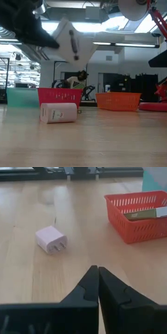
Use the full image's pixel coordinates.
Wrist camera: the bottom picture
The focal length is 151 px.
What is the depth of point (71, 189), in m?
0.477
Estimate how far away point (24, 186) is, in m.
0.486
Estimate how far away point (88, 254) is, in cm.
26.2
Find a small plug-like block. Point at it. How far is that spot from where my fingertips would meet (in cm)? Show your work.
Where the fingertips would meet: at (101, 275), depth ≈ 10.9 cm
Small plug-like block: at (51, 240), depth ≈ 24.6 cm
Forward = object depth - fingertip depth = 24.6 - 10.9 = 13.7 cm
Right of the fingertips ≈ -6.8 cm
Down from the fingertips ≈ -3.5 cm
Total distance = sqrt(forward^2 + right^2 + down^2) = sqrt(13.7^2 + (-6.8)^2 + (-3.5)^2) = 15.7 cm
